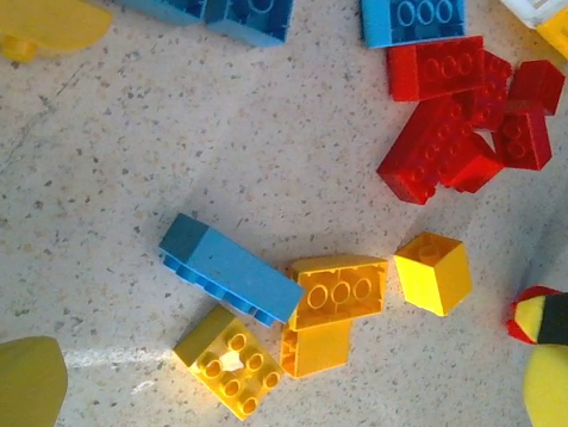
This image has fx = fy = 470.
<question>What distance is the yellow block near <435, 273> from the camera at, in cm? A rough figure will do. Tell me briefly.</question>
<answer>That's 28 cm.</answer>
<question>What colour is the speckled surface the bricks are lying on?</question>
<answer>Grey</answer>
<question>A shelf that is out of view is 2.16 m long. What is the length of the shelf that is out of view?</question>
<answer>2.16 m</answer>
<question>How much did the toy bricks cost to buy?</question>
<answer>Can't tell from the photo</answer>
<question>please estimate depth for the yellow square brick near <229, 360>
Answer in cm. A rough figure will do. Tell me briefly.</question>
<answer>22 cm from the camera.</answer>
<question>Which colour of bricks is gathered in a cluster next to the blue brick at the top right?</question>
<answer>Red bricks</answer>
